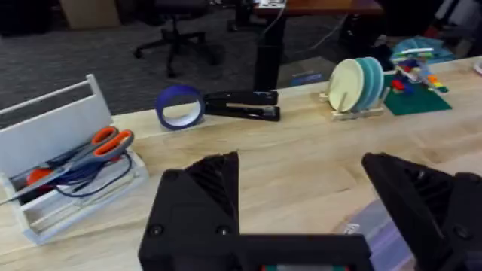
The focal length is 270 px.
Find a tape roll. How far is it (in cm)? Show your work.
Pixel: (175, 123)
Edge pixels: (157, 113), (202, 100)
Apparent size = √((202 - 157)² + (113 - 100)²) = 47 px
True size ≈ 9.4 cm
Depth = focal length × true size / apparent size = 270 × 9.4 / 47 = 54.0 cm
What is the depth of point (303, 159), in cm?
54.3
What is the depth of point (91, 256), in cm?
39.7
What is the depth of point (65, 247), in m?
0.405
